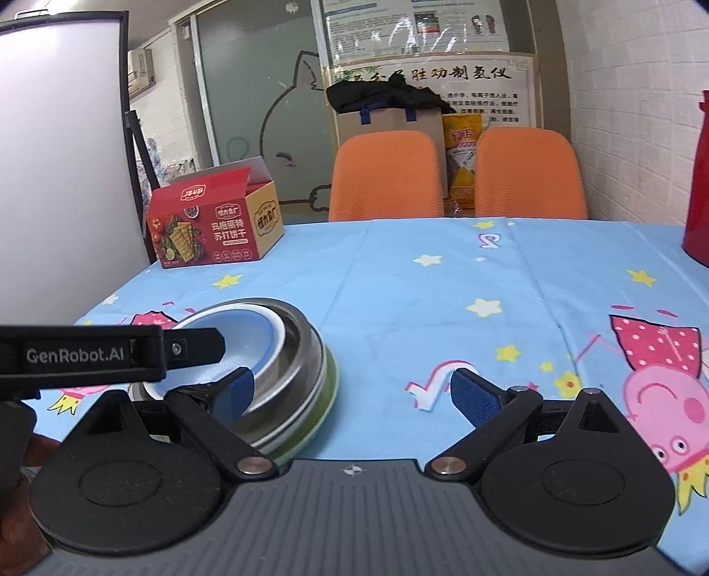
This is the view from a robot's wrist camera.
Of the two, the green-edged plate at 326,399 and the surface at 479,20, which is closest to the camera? That would be the green-edged plate at 326,399.
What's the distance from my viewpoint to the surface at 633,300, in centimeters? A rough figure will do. Somewhere near 28 cm.
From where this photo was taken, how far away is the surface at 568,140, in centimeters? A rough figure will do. It's 111 cm away.
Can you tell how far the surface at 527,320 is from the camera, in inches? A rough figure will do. 12 in.
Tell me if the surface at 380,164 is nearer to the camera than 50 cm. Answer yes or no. no
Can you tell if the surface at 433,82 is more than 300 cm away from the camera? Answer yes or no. no
